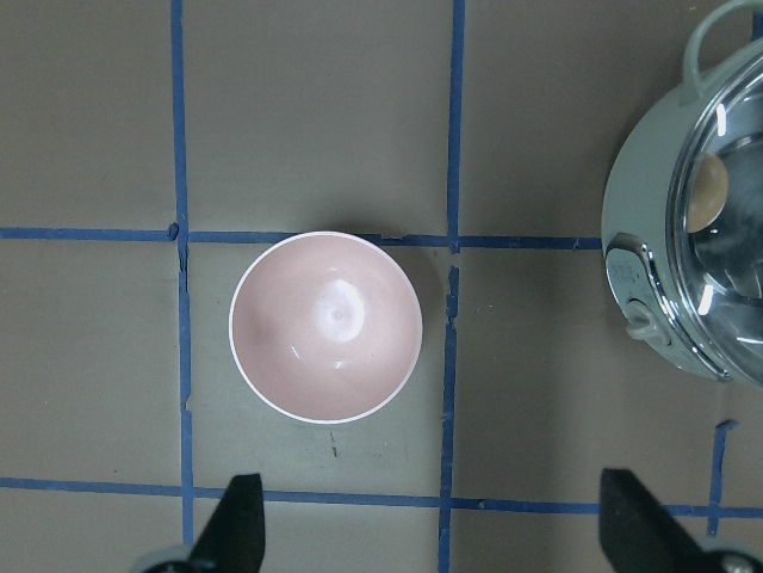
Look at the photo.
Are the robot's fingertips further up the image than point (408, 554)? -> yep
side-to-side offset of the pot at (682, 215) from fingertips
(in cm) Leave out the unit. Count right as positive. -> 17.5
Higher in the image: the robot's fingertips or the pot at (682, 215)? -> the pot at (682, 215)
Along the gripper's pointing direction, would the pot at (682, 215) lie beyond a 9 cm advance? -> yep
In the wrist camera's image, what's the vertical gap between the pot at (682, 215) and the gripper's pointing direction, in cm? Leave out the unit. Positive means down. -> -8.3
